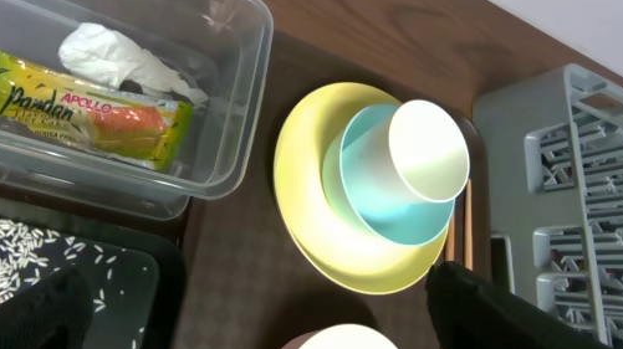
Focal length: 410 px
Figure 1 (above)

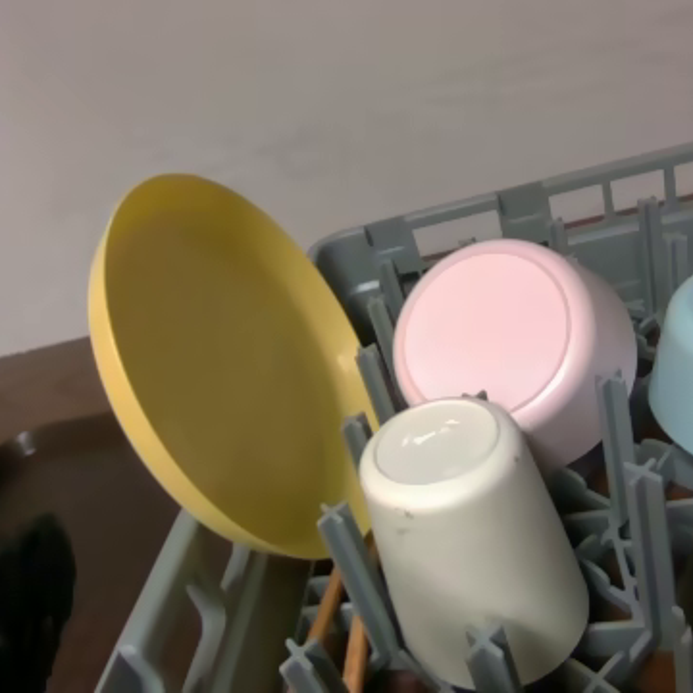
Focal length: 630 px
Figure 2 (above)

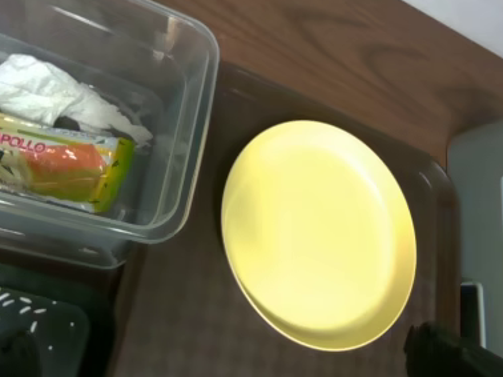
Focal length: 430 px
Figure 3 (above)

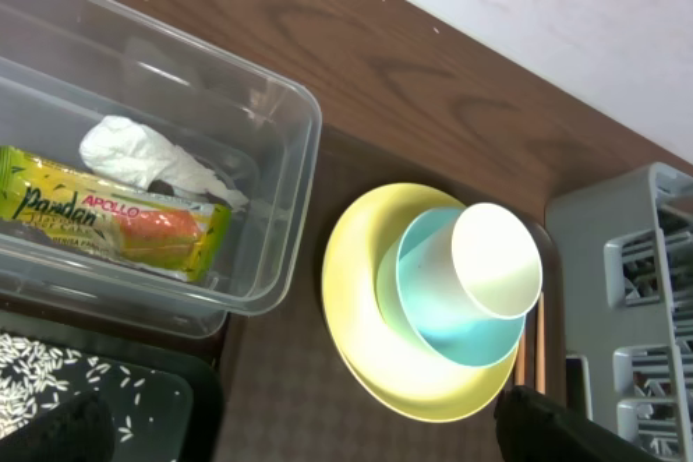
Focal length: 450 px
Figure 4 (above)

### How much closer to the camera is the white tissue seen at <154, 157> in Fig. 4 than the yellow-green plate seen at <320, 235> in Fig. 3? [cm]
8.3

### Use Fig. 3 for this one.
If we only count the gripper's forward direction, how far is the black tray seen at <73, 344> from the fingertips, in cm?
12.9

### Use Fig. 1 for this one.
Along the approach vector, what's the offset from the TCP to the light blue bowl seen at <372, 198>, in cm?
19.4

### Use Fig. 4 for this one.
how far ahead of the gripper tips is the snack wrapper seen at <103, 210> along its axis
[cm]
18.1

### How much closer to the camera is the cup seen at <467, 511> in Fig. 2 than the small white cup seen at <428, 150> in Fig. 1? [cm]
11.3

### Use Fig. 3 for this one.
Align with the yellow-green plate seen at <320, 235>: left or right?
right

